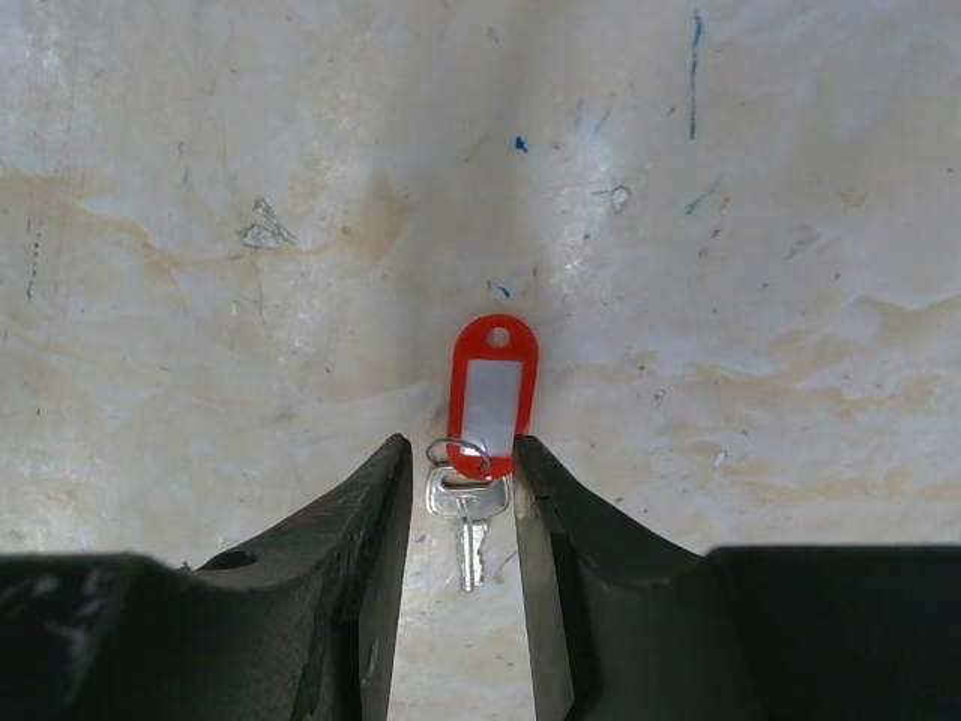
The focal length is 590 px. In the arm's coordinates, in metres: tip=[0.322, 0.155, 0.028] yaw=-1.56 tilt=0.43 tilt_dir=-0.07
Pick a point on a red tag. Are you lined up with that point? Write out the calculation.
Red tag: pixel (496, 352)
Where the gripper would land: (464, 420)
Gap right in the image ≈ 0.008 m
Gap up in the image ≈ 0.021 m
Image right, in the arm's axes = (cos(yaw), sin(yaw)) = (cos(-1.56), sin(-1.56)) = (0.011, -1.000)
Image up, in the arm's axes = (-sin(yaw), cos(yaw)) = (1.000, 0.011)
Move = gap right × image right + gap up × image up = 0.008 × (0.011, -1.000) + 0.021 × (1.000, 0.011) = (0.021, -0.008) m
New position = tip + move = (0.322, 0.155) + (0.021, -0.008) = (0.343, 0.147) m
Distance to move = √(0.021² + (-0.008)²) = 0.022 m
Lined up (within 0.02 m)? 0.022 ≥ 0.02, so no
